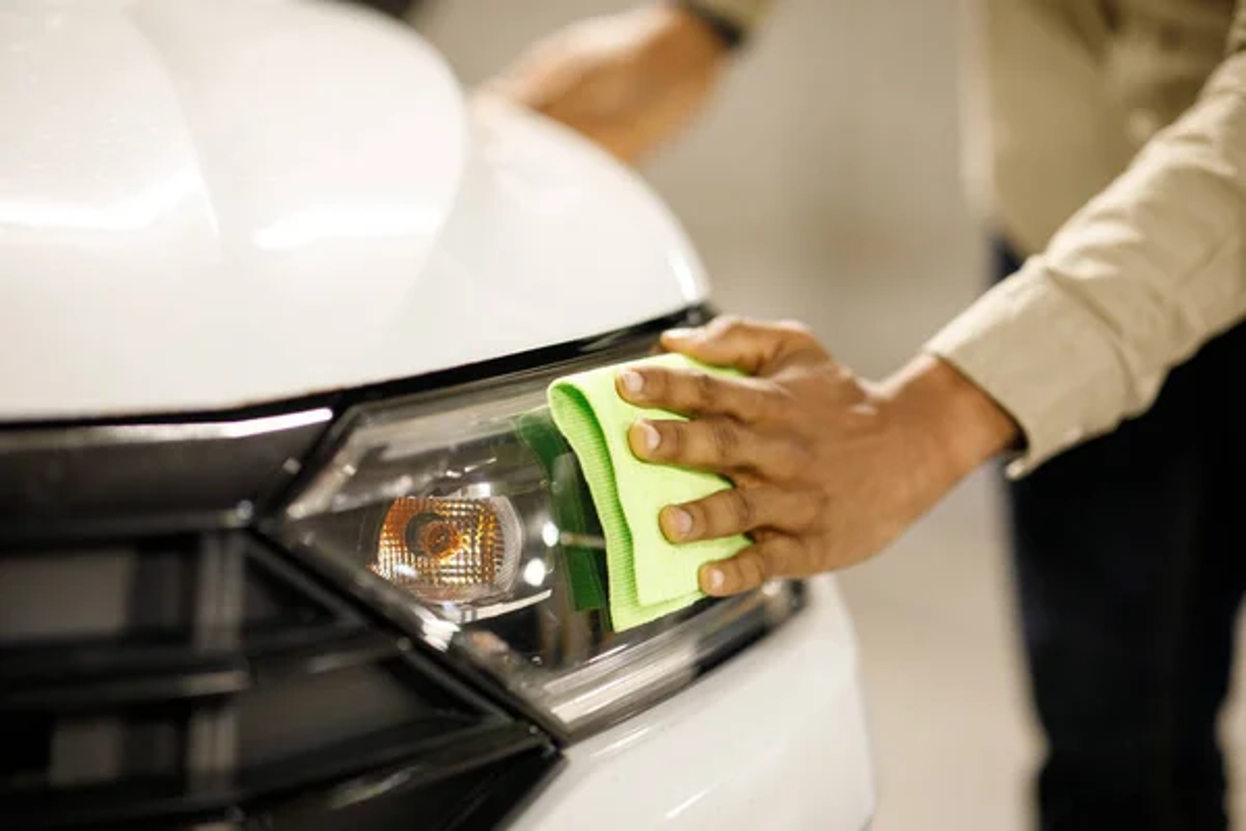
width (the shirt cuff at (1039, 362)) = 10.7 centimetres
distance camera to the green microfiber cloth at (636, 497) = 95.2 centimetres
